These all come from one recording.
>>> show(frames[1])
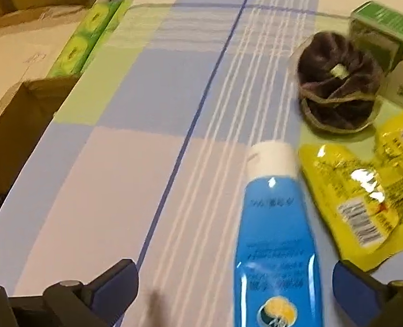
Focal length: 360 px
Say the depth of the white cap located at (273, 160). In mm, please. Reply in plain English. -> The image puts the white cap located at (273, 160) at a depth of 202 mm.
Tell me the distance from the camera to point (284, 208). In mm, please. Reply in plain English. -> Point (284, 208) lies at roughly 175 mm from the camera.
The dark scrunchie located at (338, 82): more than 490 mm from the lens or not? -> no
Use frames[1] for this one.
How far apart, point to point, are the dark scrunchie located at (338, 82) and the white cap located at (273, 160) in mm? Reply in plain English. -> The 3D distance between the dark scrunchie located at (338, 82) and the white cap located at (273, 160) comes to 65 mm.
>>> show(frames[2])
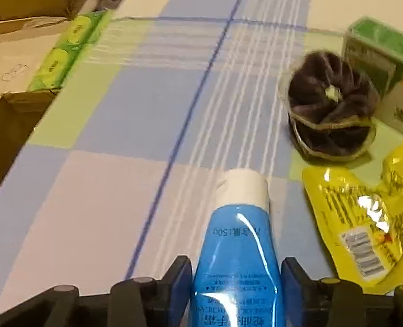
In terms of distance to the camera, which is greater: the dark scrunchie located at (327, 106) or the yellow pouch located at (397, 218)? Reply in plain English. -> Comparing the dark scrunchie located at (327, 106) with the yellow pouch located at (397, 218), the object at greater depth is the dark scrunchie.
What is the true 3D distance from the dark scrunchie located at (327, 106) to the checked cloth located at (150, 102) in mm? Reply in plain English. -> The actual distance between the dark scrunchie located at (327, 106) and the checked cloth located at (150, 102) is close to 129 mm.
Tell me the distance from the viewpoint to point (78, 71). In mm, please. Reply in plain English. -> Measured from the camera, point (78, 71) is 303 mm away.
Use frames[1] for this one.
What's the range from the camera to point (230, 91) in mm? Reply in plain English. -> Measured from the camera, point (230, 91) is 262 mm away.
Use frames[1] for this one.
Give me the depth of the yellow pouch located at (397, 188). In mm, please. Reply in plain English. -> The yellow pouch located at (397, 188) appears at a camera distance of 166 mm.
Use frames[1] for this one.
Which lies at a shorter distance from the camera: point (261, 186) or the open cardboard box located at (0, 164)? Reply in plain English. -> Between point (261, 186) and the open cardboard box located at (0, 164), the one closer to the camera is point (261, 186).
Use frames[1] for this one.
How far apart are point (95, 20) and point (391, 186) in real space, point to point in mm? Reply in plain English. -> Straight-line distance, point (95, 20) to point (391, 186): 724 mm.
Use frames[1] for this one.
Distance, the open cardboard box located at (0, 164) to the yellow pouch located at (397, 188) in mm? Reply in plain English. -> Between the open cardboard box located at (0, 164) and the yellow pouch located at (397, 188), the distance is 573 mm.
